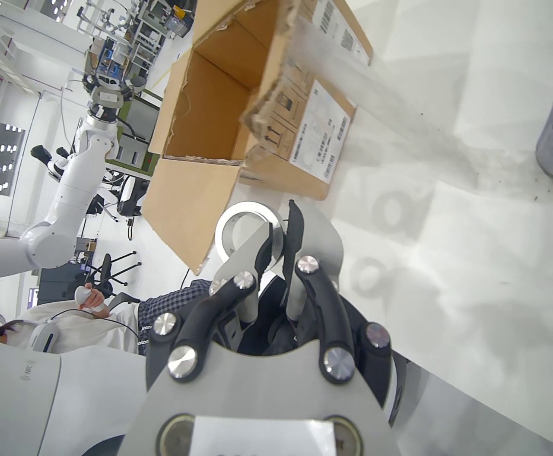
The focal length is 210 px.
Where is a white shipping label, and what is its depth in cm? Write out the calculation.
Location: (321, 128)
Endpoints: (309, 173), (333, 97)
Apparent size = √((333 − 309)² + (173 − 97)²) = 80 px
True size ≈ 10.1 cm
Distance from the camera = focal length × true size / apparent size = 210 × 10.1 / 80 = 26.5 cm
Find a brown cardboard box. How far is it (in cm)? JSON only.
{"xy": [206, 85], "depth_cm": 43.6}
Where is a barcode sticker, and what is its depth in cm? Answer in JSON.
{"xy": [341, 23], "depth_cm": 23.1}
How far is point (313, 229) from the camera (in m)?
0.102
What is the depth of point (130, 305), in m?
0.923
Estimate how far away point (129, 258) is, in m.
3.050
